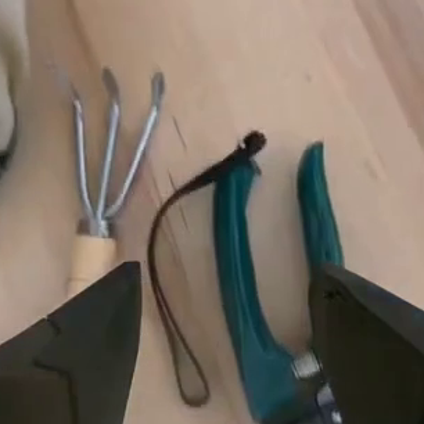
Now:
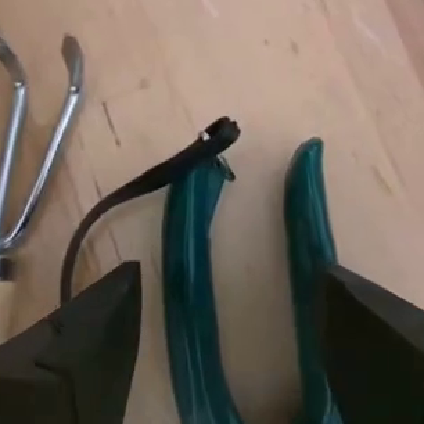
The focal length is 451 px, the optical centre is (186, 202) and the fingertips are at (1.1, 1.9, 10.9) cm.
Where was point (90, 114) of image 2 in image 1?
[164, 124]
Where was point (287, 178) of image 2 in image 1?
[298, 172]
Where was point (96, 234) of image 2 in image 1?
[170, 214]
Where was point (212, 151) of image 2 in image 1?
[245, 157]
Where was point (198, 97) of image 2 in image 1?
[239, 113]
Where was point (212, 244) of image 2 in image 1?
[248, 221]
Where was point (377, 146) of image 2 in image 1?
[367, 143]
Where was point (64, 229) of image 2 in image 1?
[148, 206]
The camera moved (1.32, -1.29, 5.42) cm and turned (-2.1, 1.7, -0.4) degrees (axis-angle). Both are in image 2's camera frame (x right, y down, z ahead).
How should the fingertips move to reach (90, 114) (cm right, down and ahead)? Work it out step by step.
In image 1: (164, 124)
Lens distortion: small
With the camera's turn undone = (164, 124) rotated by (2.1, -1.7, 0.4) degrees = (151, 106)
Shift in x = 151 - 90 = 61 px
Pixels from centre = 151 - 186 = -35 px
Depth = (focal length * move right - pixels from centre * move ahead) / shift = (451 * 1.32 - (-35) * 5.42) / 61 = (595.32 - (-189.7)) / 61 = 785.02 / 61 = 12.9 cm
Right of the camera = (x - centre x) * depth / focal length = (90 - 186) * 12.9 / 451 = -2.7 cm
Down from the camera = (y - centre y) * depth / focal length = (114 - 202) * 12.9 / 451 = -2.5 cm
Offset = (right, down, depth) - fingertips = (-2.7, -2.5, 12.9) - (1.1, 1.9, 10.9) = (-3.8, -4.4, 2.0) cm
If I closed now, would that point be between the fingertips? no
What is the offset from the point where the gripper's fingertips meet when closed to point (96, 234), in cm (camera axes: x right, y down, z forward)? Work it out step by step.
In image 1: (170, 214)
Lens distortion: small
With the camera's turn undone = (170, 214) rotated by (2.1, -1.7, 0.4) degrees = (157, 197)
Shift in x = 157 - 96 = 61 px
Pixels from centre = 157 - 186 = -29 px
Depth = (focal length * move right - pixels from centre * move ahead) / shift = (451 * 1.32 - (-29) * 5.42) / 61 = (595.32 - (-157.18)) / 61 = 752.5 / 61 = 12.3 cm
Right of the camera = (x - centre x) * depth / focal length = (96 - 186) * 12.3 / 451 = -2.5 cm
Down from the camera = (y - centre y) * depth / focal length = (234 - 202) * 12.3 / 451 = 0.9 cm
Offset = (right, down, depth) - fingertips = (-2.5, 0.9, 12.3) - (1.1, 1.9, 10.9) = (-3.6, -1.0, 1.4) cm
If I closed now, would that point be between the fingertips? no
